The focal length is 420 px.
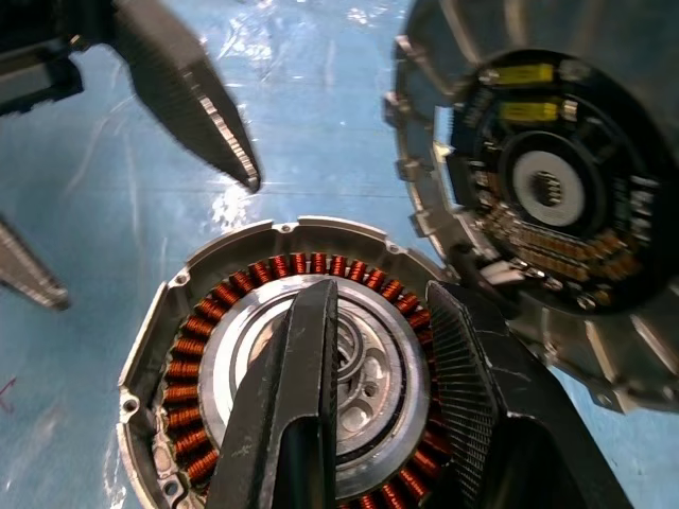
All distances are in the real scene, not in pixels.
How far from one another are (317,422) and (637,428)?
0.482 ft

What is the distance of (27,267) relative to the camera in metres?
0.074

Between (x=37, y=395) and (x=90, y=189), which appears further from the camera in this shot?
(x=90, y=189)

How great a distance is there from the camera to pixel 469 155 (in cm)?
9.9

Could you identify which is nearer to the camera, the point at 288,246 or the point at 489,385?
the point at 489,385

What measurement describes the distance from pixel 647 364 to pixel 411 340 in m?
0.055

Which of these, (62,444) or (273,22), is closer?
(62,444)

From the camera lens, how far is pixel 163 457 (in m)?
0.098

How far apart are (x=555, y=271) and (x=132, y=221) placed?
0.484 feet

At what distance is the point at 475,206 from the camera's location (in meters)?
0.105

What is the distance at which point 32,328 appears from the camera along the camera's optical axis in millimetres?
133

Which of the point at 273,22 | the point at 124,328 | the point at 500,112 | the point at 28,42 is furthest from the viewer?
the point at 273,22

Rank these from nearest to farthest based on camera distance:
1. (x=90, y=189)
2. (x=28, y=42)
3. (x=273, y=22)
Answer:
(x=28, y=42), (x=90, y=189), (x=273, y=22)

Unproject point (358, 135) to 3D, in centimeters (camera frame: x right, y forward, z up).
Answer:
(1.1, 21.2, 6.1)

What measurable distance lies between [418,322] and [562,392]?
59 mm

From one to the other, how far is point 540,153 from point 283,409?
67 millimetres

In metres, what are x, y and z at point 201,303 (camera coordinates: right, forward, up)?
(-0.038, 0.118, -0.014)

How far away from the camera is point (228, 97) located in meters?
0.095

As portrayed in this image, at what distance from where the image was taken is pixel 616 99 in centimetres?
6.3

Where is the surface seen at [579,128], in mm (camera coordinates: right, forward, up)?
(42, 71, 22)

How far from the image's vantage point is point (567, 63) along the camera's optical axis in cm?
6.7

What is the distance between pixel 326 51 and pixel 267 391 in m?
0.238

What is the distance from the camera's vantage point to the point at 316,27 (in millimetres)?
267
